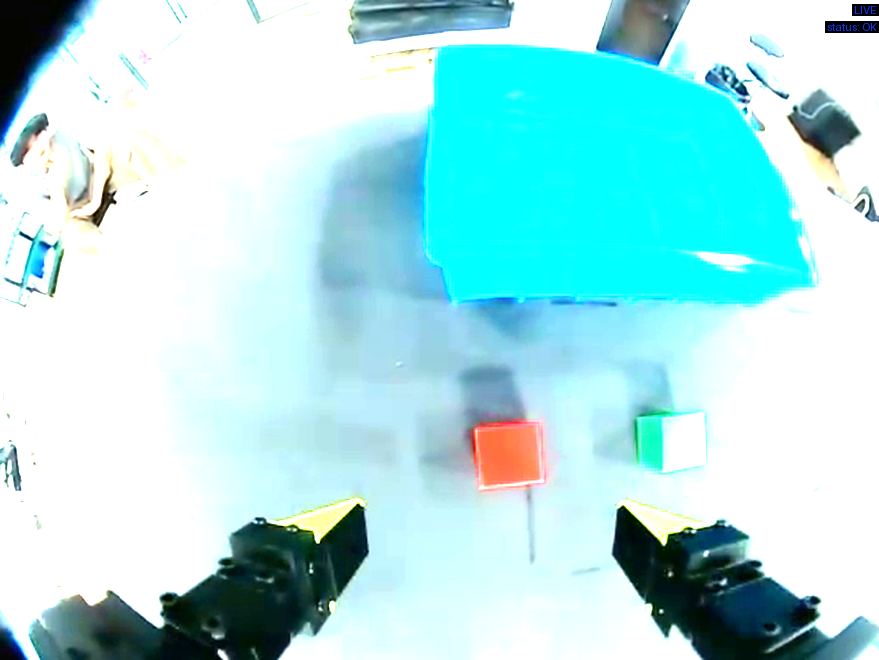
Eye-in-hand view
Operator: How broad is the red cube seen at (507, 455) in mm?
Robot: 31mm
